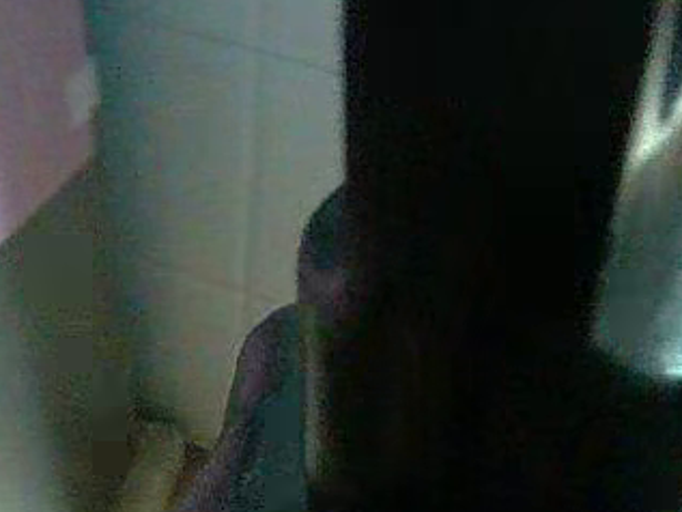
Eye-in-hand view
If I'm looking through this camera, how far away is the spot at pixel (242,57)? In camera coordinates, the spot at pixel (242,57) has a depth of 648 mm.
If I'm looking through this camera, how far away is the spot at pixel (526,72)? In camera coordinates, the spot at pixel (526,72) has a depth of 50 mm.
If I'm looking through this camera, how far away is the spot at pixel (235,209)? In camera coordinates, the spot at pixel (235,209) has a depth of 737 mm.
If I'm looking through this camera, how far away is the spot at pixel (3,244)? In camera coordinates, the spot at pixel (3,244) has a depth of 542 mm.
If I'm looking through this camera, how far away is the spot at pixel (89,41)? In camera coordinates, the spot at pixel (89,41) has a depth of 591 mm.
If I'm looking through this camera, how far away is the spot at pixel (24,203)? In camera coordinates, the spot at pixel (24,203) has a depth of 553 mm.
